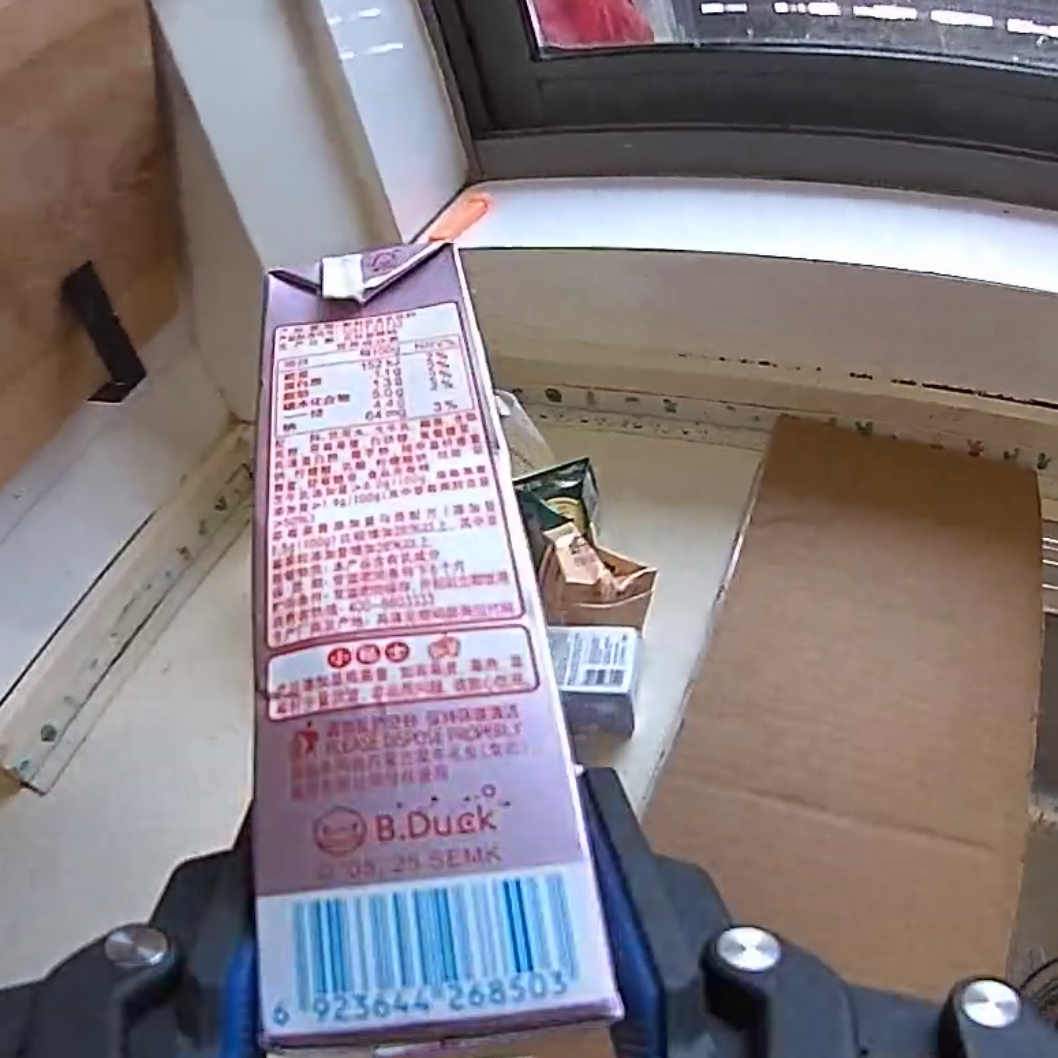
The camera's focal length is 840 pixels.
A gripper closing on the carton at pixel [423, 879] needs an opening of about 3.5 centimeters.
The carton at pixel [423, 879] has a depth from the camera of 8.4 centimeters.
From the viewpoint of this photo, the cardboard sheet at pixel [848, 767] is 31.6 centimeters away.
